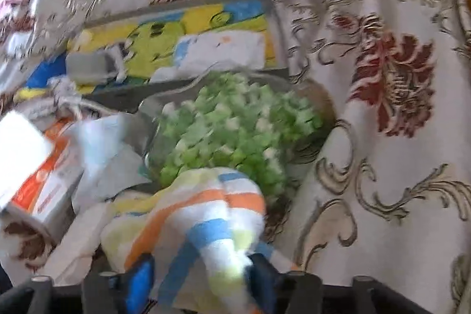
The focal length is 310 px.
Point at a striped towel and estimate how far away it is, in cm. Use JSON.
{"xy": [201, 226], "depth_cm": 12.4}
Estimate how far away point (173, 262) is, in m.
0.136
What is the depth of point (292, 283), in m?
0.090
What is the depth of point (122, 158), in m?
0.253
